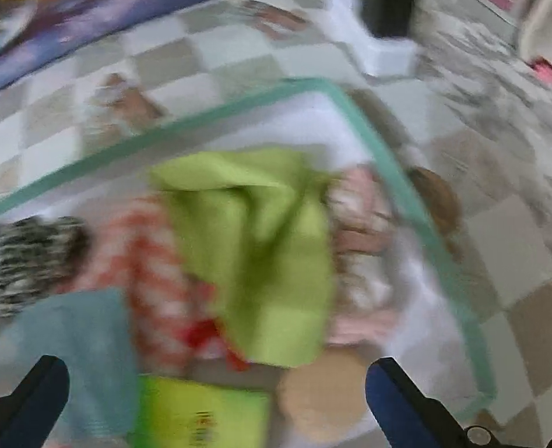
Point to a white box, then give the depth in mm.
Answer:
(388,57), 274 mm

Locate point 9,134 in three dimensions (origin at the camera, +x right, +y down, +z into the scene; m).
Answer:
(-0.261, -0.098, 0.279)

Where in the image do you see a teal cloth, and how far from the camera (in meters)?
[85, 356], 0.145 meters

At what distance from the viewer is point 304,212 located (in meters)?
0.188

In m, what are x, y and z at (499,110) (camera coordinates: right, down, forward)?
(0.212, -0.108, 0.276)

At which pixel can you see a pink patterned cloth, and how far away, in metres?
(150, 275), 0.191 metres

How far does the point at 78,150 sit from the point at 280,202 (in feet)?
0.599

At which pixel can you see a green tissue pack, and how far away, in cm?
(196, 426), 14.5 cm

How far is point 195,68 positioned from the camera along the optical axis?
0.293 metres

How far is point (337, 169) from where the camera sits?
239 millimetres

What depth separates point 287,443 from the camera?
166 millimetres

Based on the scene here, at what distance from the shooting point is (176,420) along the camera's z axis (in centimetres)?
14.5

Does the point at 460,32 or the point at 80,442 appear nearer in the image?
the point at 80,442

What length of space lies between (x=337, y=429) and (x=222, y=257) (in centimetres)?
11.0

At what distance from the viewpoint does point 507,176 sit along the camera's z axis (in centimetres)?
24.2

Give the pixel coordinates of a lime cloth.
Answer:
[266,251]

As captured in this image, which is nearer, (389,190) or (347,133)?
(389,190)

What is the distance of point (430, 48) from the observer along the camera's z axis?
12.33 inches

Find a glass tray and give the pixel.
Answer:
[435, 240]

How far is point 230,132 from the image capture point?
25.2 centimetres

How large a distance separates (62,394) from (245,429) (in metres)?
0.095

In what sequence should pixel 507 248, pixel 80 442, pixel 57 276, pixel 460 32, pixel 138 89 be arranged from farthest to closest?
pixel 460 32, pixel 138 89, pixel 507 248, pixel 57 276, pixel 80 442

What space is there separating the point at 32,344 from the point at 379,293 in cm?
18.0
